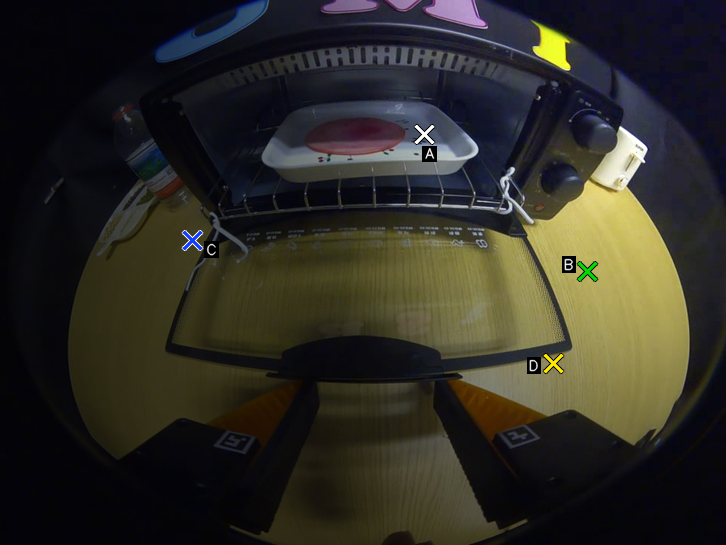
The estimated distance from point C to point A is 24.1 centimeters.
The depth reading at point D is 13.5 centimeters.
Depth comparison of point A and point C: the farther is point C.
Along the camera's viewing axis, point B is 17.3 centimeters out.
